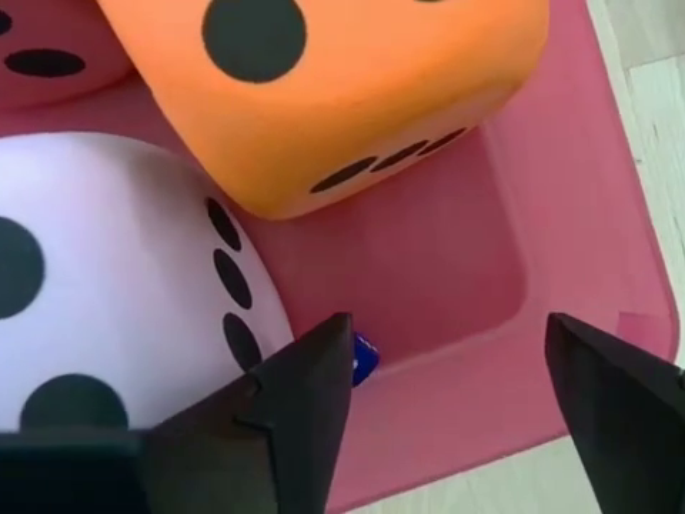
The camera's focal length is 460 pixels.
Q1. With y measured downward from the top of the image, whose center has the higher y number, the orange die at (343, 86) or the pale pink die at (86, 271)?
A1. The pale pink die.

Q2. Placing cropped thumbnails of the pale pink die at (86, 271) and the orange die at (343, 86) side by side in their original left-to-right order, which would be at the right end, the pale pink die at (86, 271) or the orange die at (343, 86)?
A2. The orange die.

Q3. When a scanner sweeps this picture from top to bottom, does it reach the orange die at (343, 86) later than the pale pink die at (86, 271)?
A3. No.

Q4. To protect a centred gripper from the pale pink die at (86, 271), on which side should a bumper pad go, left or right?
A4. Left.

